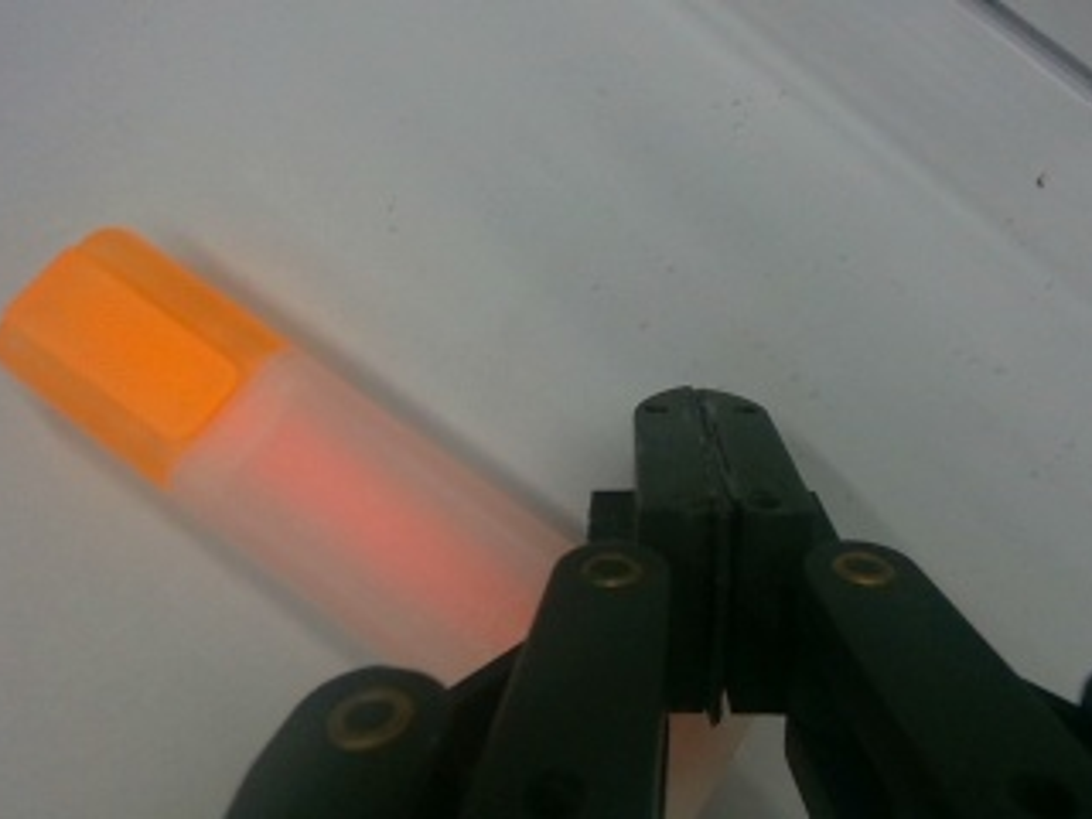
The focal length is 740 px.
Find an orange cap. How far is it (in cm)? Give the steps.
Position in the image: (121, 336)
Endpoints: (42, 275), (217, 411)
Size in the image = sqrt((217 - 42)**2 + (411 - 275)**2) = 222 px
True size ~ 3.1 cm
Distance = focal length * true size / size in the image = 740 * 3.1 / 222 = 10.3 cm
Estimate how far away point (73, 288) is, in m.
0.10
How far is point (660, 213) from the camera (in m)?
0.12
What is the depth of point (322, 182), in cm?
12.5
